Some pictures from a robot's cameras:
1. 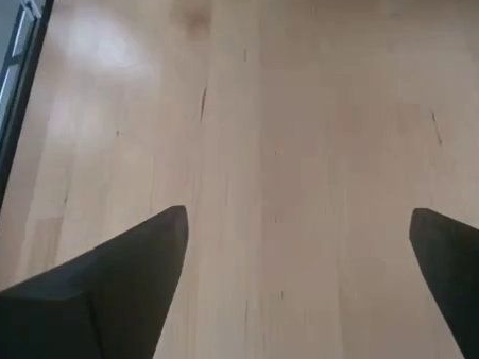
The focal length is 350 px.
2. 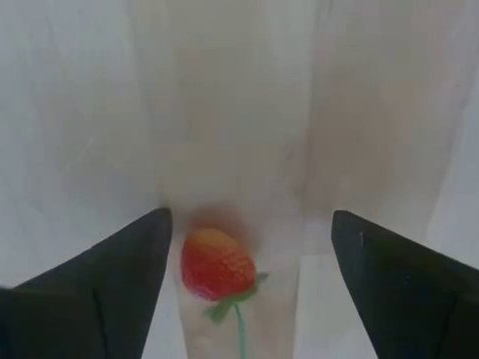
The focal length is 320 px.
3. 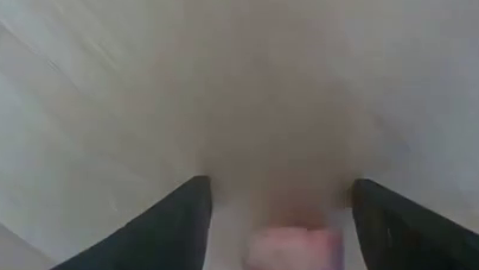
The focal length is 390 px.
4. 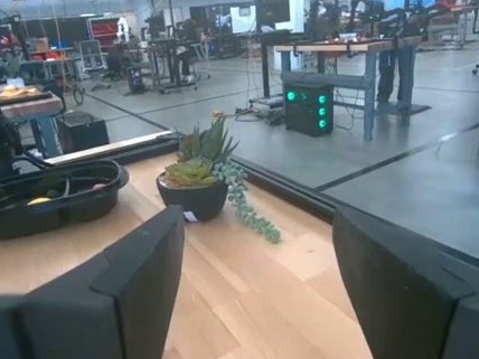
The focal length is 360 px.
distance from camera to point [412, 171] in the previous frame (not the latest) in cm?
9.9
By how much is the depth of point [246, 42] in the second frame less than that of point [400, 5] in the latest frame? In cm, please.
299.3
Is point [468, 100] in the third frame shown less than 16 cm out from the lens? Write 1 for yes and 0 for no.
1
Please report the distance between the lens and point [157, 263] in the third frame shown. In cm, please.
6.2
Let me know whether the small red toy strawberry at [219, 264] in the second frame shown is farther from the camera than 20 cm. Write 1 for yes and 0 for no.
0
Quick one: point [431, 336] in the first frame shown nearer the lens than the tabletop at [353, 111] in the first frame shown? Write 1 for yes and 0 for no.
1
